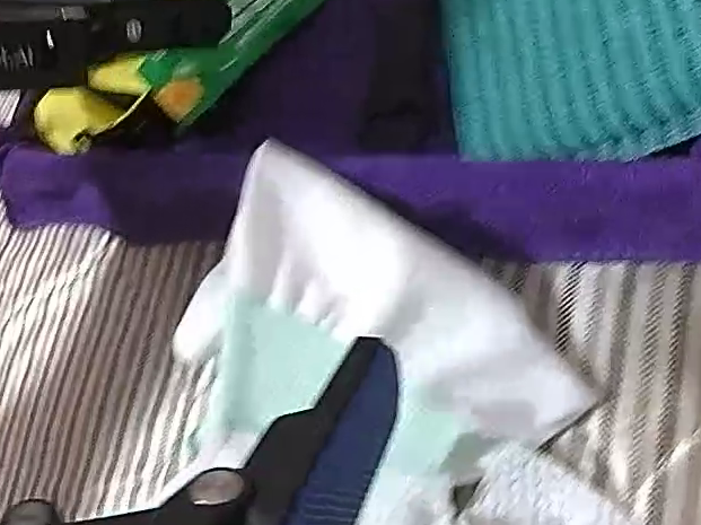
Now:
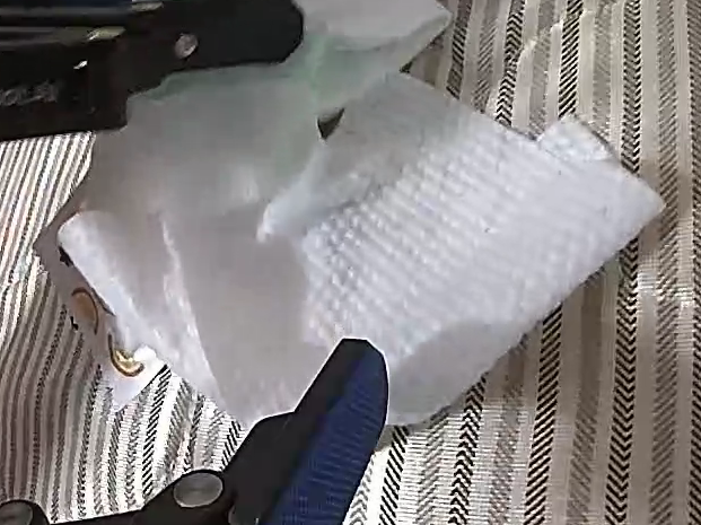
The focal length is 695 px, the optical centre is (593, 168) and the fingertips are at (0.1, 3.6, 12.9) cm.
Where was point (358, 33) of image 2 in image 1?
[493, 401]
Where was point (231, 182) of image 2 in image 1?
out of view
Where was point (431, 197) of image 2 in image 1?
out of view
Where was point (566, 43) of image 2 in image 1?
out of view
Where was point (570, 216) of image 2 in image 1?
out of view
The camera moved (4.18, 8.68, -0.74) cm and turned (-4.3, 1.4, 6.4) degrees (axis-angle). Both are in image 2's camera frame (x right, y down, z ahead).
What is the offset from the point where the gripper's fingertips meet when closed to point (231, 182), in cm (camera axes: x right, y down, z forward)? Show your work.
Match in image 1: out of view, so can't triangulate
Depth: about 15.6 cm
Right of the camera: about -9.0 cm
Down from the camera: about 0.3 cm
From the fingertips = (right, down, depth) - fingertips = (-9.0, 0.3, 15.6) - (0.1, 3.6, 12.9) = (-9.1, -3.3, 2.7) cm
Is that point where the fingertips would close? no
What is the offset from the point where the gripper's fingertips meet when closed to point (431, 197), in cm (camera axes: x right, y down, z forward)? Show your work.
Match in image 1: out of view, so can't triangulate
Depth: about 16.3 cm
Right of the camera = (x - centre x) * depth / focal length = (431 - 593) * 16.3 / 695 = -3.8 cm
Down from the camera = (y - centre y) * depth / focal length = (197 - 168) * 16.3 / 695 = 0.7 cm
From the fingertips = (right, down, depth) - fingertips = (-3.8, 0.7, 16.3) - (0.1, 3.6, 12.9) = (-3.9, -2.9, 3.4) cm
Is that point where the fingertips would close? no
